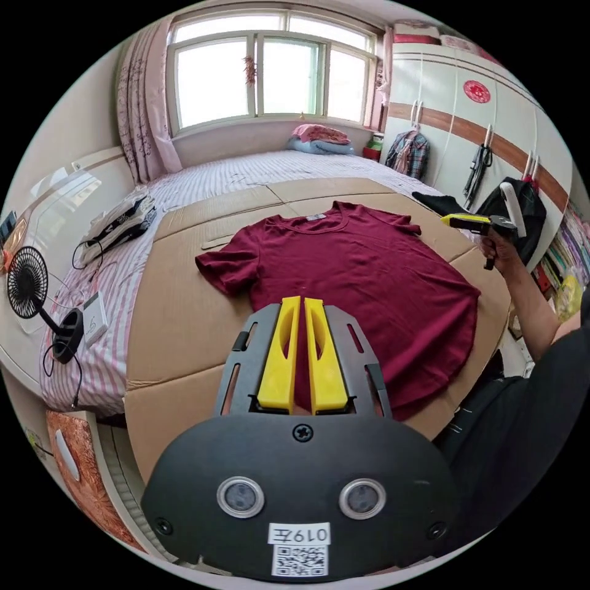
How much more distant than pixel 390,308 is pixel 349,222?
7.4 inches
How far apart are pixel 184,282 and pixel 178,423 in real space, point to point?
11.1 inches
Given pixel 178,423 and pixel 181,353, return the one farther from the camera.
Pixel 181,353
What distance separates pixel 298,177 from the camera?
34.3 inches
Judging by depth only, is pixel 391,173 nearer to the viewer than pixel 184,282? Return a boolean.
False
